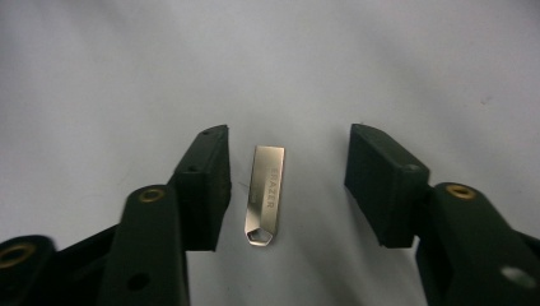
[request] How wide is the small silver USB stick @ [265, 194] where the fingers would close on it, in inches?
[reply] About 0.5 inches across.
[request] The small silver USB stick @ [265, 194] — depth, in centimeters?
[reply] Estimated at 11.0 centimeters.
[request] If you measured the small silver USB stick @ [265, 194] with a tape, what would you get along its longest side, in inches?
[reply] I make the small silver USB stick @ [265, 194] about 1.5 inches.
